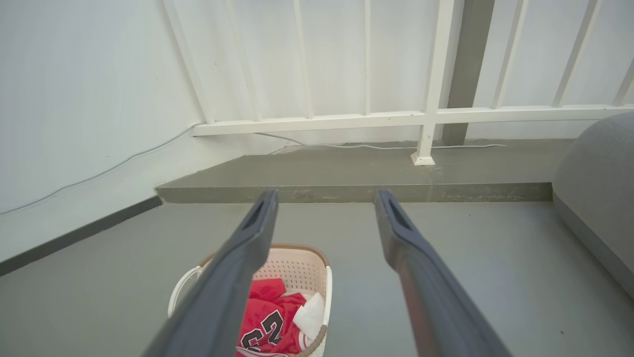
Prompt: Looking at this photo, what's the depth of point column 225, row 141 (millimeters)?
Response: 1060

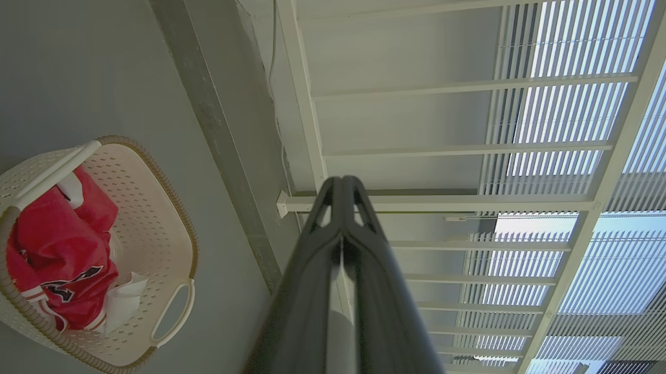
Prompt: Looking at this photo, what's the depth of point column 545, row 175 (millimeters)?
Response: 1013

